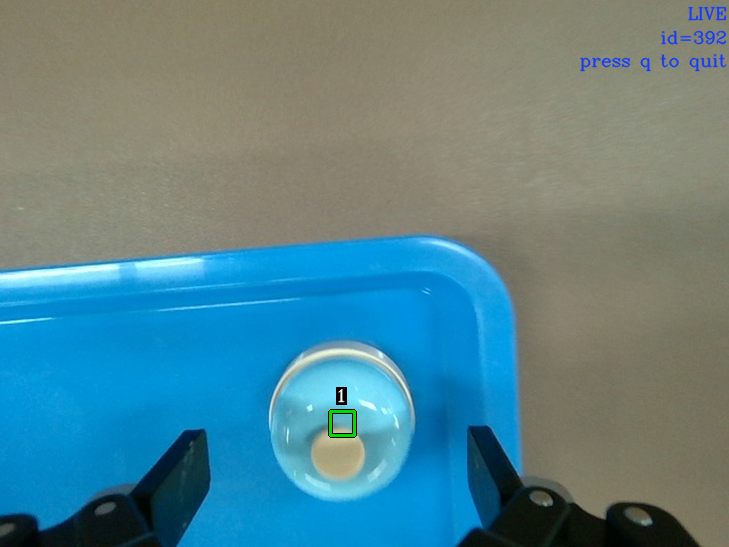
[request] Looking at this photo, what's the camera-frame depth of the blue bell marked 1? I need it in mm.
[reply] That's 163 millimeters.
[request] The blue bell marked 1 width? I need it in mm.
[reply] That'd be about 58 millimeters.
